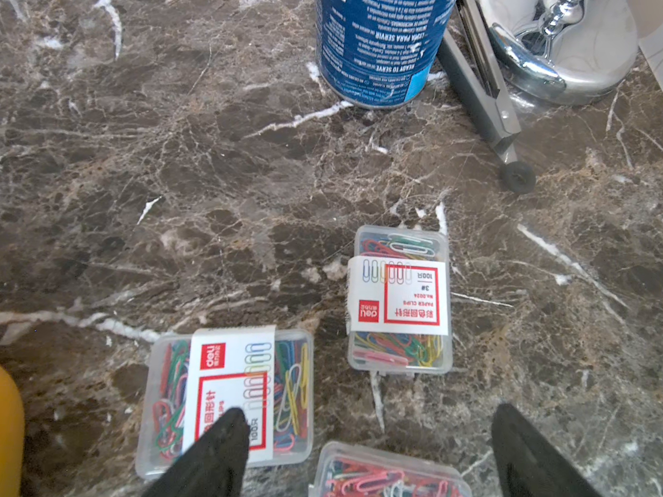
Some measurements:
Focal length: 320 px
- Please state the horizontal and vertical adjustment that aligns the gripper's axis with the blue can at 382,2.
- right: 0.4 centimeters, then up: 11.7 centimeters
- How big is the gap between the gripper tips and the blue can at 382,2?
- 17.4 centimeters
